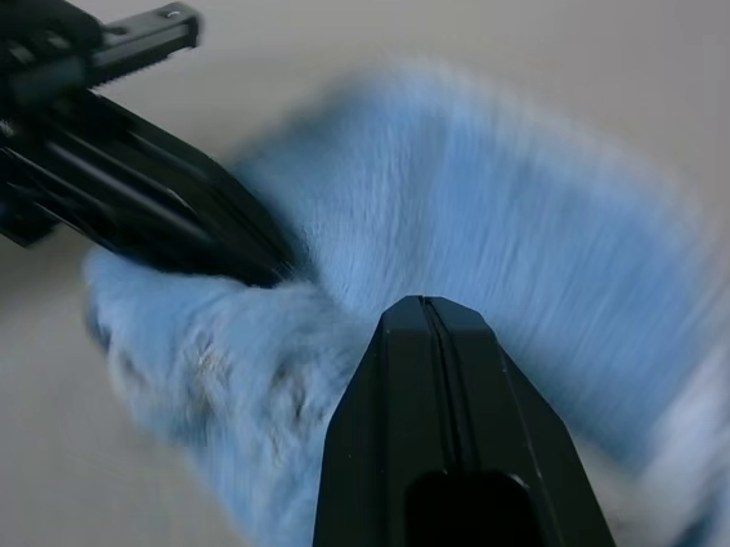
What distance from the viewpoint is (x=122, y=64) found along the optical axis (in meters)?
0.140

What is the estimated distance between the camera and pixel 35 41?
120mm

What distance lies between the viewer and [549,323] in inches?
4.02

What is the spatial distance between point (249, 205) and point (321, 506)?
0.082 metres

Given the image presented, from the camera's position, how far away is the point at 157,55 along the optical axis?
15.0 centimetres

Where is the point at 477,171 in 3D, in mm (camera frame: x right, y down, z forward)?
(27, -25, 123)

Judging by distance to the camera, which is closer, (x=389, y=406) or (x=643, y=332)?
(x=389, y=406)

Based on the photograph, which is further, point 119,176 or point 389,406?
point 119,176

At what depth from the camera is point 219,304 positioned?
0.116m

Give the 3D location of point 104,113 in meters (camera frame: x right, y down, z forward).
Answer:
(-0.070, -0.043, 0.135)

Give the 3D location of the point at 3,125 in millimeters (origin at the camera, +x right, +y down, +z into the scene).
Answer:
(-87, -35, 120)

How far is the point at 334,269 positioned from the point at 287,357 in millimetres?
31

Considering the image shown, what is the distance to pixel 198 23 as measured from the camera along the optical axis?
0.156m

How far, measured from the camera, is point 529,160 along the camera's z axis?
0.391ft

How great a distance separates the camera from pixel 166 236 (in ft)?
0.397

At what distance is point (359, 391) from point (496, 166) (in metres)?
0.074

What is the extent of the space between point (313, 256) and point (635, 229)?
0.073 meters

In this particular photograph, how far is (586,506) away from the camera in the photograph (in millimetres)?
56

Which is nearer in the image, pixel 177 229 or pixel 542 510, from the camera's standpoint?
pixel 542 510

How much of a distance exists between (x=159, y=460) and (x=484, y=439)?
0.093 metres

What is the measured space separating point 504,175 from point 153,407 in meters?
0.093
